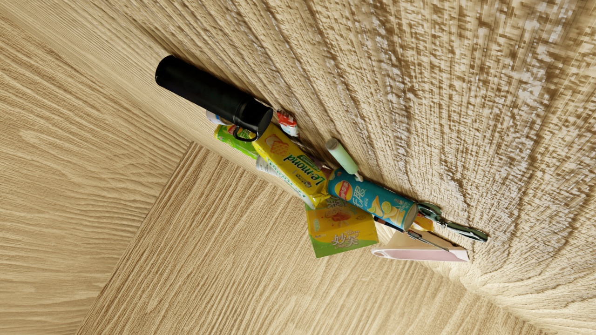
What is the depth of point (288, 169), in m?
0.980
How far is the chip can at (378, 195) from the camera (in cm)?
99.1
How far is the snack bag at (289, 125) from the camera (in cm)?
83.4
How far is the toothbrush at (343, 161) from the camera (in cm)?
88.5
